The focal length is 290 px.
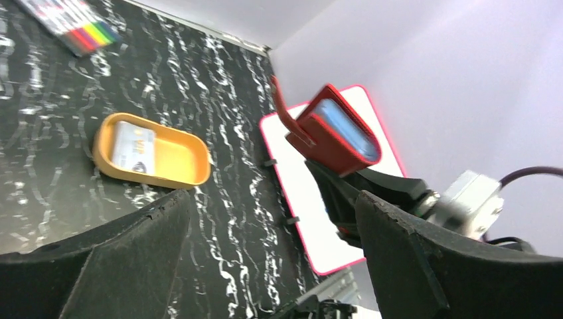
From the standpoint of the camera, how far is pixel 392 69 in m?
0.74

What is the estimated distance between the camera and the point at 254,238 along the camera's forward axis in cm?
62.3

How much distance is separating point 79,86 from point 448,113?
0.75m

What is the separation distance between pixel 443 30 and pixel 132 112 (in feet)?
2.31

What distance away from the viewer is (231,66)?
79.2cm

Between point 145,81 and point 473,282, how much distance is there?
0.61 metres

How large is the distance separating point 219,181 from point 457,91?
571mm

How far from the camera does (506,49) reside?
590 millimetres

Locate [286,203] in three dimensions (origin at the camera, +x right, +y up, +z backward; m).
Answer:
(0.026, -0.106, -0.747)

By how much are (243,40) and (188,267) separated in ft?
2.25

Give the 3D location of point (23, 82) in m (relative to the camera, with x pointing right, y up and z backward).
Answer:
(-0.364, 0.114, -0.408)

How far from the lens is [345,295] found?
786mm

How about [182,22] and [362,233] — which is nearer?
[362,233]

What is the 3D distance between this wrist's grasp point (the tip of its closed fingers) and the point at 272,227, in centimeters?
54.6

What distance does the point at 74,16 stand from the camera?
1.605 ft

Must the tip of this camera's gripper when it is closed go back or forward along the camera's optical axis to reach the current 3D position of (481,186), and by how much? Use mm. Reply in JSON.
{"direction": "forward", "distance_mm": 52}

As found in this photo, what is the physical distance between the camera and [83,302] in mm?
68

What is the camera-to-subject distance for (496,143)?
1.981 ft

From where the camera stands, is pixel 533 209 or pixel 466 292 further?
pixel 533 209

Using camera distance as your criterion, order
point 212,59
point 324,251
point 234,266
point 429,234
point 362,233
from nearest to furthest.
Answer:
point 429,234 < point 362,233 < point 234,266 < point 324,251 < point 212,59

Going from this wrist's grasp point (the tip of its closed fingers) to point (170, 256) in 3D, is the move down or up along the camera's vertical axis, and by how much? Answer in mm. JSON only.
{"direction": "down", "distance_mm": 23}

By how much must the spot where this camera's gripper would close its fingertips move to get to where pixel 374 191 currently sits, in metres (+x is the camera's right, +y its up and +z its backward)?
(0.099, -0.011, -0.134)

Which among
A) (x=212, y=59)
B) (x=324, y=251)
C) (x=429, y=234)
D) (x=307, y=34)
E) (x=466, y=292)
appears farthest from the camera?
(x=307, y=34)

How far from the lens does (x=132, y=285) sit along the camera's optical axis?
0.296 feet

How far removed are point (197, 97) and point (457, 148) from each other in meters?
0.60

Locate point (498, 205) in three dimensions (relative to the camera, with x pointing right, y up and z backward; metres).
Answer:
(0.157, -0.031, -0.200)

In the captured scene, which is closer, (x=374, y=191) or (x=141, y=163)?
(x=374, y=191)
